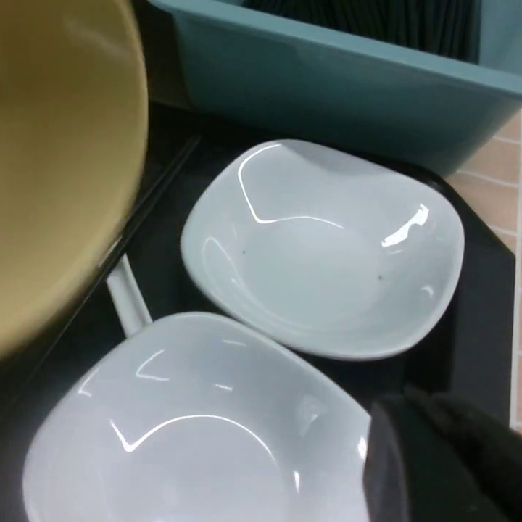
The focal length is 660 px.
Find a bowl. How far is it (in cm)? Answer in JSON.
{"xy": [324, 238], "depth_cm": 37.3}
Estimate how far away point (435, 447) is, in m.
0.093
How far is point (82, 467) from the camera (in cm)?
26.7
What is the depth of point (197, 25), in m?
0.360
